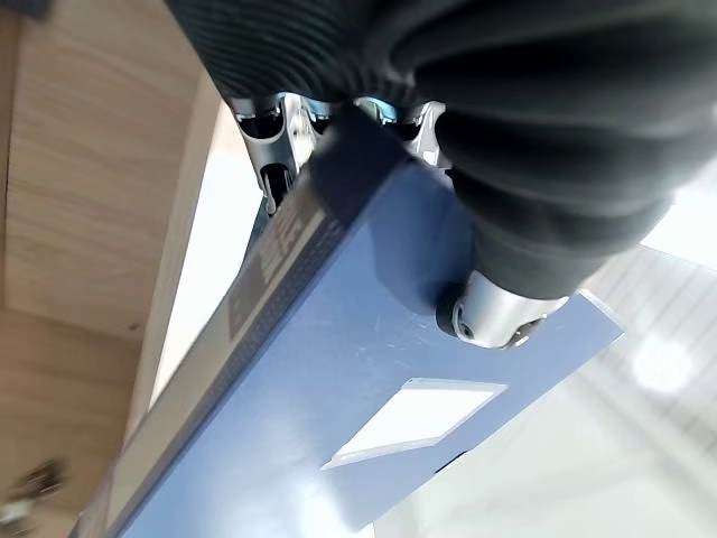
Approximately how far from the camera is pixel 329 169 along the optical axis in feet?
0.318

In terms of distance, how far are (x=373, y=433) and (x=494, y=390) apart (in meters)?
0.070

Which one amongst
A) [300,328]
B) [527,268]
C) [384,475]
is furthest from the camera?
[384,475]

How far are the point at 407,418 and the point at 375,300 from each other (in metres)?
0.091

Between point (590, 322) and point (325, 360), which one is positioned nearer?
point (325, 360)

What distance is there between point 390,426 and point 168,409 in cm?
9.6

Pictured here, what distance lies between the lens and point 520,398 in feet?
0.693

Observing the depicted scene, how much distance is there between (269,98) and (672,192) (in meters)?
0.088

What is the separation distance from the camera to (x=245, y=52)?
6.7 cm

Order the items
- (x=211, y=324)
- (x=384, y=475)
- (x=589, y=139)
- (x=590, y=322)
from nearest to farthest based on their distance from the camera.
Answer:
(x=589, y=139), (x=211, y=324), (x=590, y=322), (x=384, y=475)

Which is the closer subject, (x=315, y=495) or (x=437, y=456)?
(x=315, y=495)

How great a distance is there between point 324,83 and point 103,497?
200 millimetres

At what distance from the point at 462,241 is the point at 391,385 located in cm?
7.1

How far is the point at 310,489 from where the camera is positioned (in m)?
0.177

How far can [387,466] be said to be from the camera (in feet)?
0.666

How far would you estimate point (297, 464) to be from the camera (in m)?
0.153

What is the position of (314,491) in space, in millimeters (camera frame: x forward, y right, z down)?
(180, -27, 105)

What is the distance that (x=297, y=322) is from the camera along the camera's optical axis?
10.1 cm

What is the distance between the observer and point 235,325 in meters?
0.113

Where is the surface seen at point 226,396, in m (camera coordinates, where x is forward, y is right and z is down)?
(0.114, -0.045, 0.035)

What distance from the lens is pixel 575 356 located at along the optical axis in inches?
7.54

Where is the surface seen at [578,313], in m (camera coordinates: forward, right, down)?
(0.156, 0.095, 0.011)

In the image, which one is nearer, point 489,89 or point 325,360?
point 489,89
